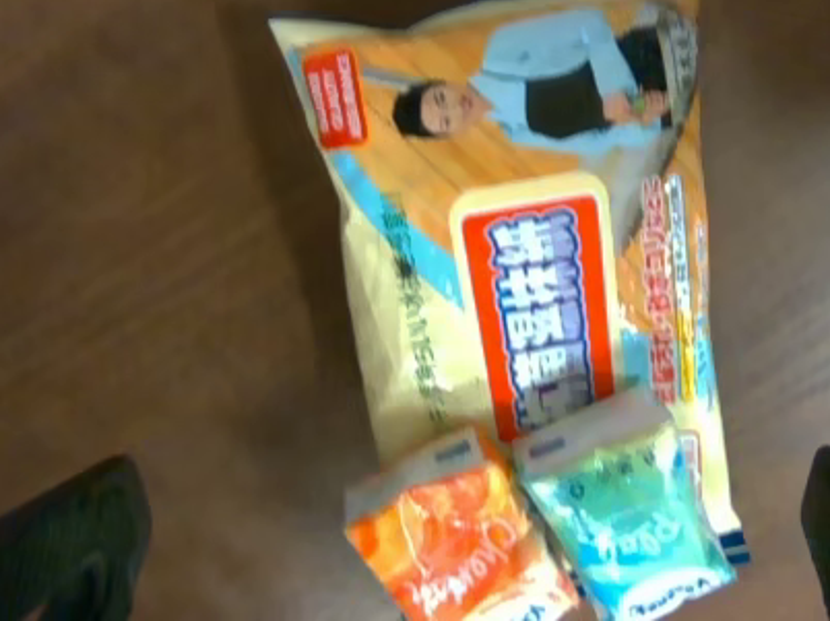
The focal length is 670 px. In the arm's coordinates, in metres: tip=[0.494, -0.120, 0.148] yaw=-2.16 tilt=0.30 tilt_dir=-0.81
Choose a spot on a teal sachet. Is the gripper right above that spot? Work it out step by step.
Teal sachet: pixel (632, 518)
Where the gripper would land: (453, 293)
Error right in the image ≈ 0.056 m
Error up in the image ≈ -0.068 m
Image right, in the arm's axes = (cos(yaw), sin(yaw)) = (cos(-2.16), sin(-2.16)) = (-0.556, -0.831)
Image up, in the arm's axes = (-sin(yaw), cos(yaw)) = (0.831, -0.556)
Move = error right × image right + error up × image up = 0.056 × (-0.556, -0.831) + (-0.068) × (0.831, -0.556) = (-0.088, -0.009) m
Target = tip + move = (0.494, -0.120) + (-0.088, -0.009) = (0.406, -0.129) m
Length of the move = √((-0.088)² + (-0.009)²) = 0.088 m
Lined up (within 0.02 m)? 0.088 ≥ 0.02, so no
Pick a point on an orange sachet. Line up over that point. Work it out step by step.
Orange sachet: pixel (447, 539)
Where the gripper would land: (453, 293)
Error right in the image ≈ -0.002 m
Error up in the image ≈ -0.077 m
Image right, in the arm's axes = (cos(yaw), sin(yaw)) = (cos(-2.16), sin(-2.16)) = (-0.556, -0.831)
Image up, in the arm's axes = (-sin(yaw), cos(yaw)) = (0.831, -0.556)
Move = error right × image right + error up × image up = -0.002 × (-0.556, -0.831) + (-0.077) × (0.831, -0.556) = (-0.063, 0.044) m
Target = tip + move = (0.494, -0.120) + (-0.063, 0.044) = (0.431, -0.076) m
Length of the move = √((-0.063)² + 0.044²) = 0.077 m
Lined up before moving (within 0.02 m)? 0.077 ≥ 0.02, so no
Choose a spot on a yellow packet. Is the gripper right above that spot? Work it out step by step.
Yellow packet: pixel (500, 188)
Where the gripper would land: (453, 293)
Error right in the image ≈ 0.015 m
Error up in the image ≈ 0.034 m
Image right, in the arm's axes = (cos(yaw), sin(yaw)) = (cos(-2.16), sin(-2.16)) = (-0.556, -0.831)
Image up, in the arm's axes = (-sin(yaw), cos(yaw)) = (0.831, -0.556)
Move = error right × image right + error up × image up = 0.015 × (-0.556, -0.831) + 0.034 × (0.831, -0.556) = (0.020, -0.031) m
Target = tip + move = (0.494, -0.120) + (0.020, -0.031) = (0.514, -0.151) m
Length of the move = √(0.020² + (-0.031)²) = 0.037 m
Lined up (within 0.02 m)? 0.037 ≥ 0.02, so no
